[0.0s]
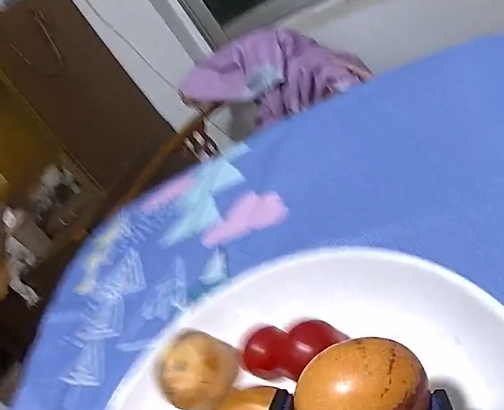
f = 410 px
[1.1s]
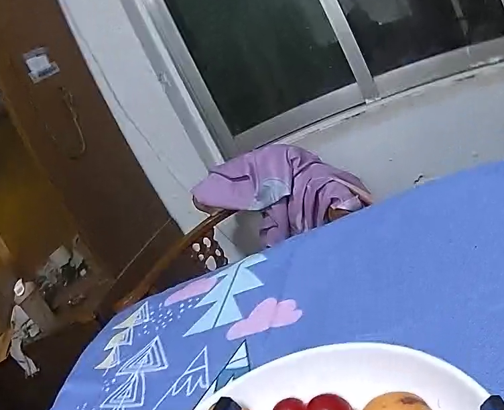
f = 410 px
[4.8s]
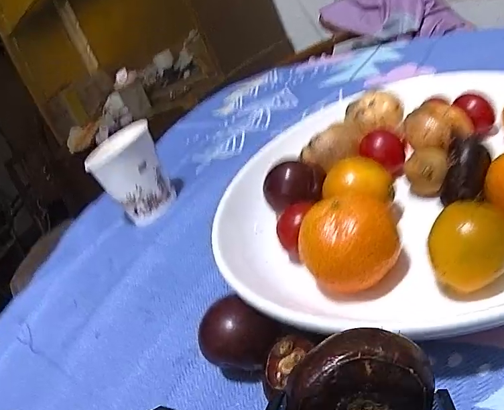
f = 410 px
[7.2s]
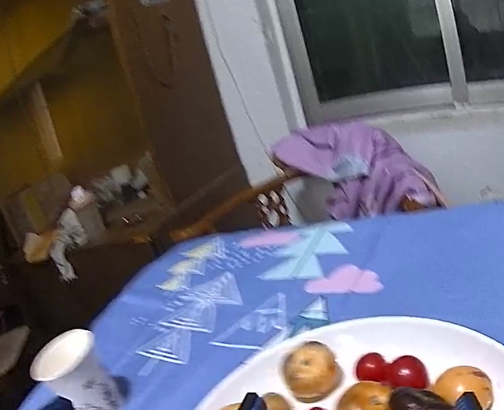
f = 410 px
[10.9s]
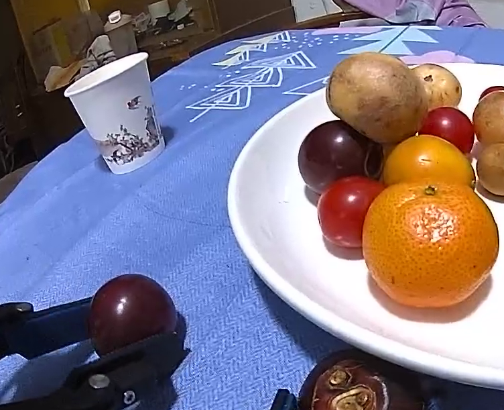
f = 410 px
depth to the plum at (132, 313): 15.2 centimeters
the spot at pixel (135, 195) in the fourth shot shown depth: 162.2 centimeters
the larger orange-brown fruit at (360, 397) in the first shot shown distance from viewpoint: 9.6 centimeters
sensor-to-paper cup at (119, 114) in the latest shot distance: 30.7 centimeters
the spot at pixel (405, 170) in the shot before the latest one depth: 94.2 centimeters
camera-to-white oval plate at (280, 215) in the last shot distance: 18.9 centimeters
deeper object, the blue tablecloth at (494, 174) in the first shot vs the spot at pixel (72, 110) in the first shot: the spot at pixel (72, 110) in the first shot
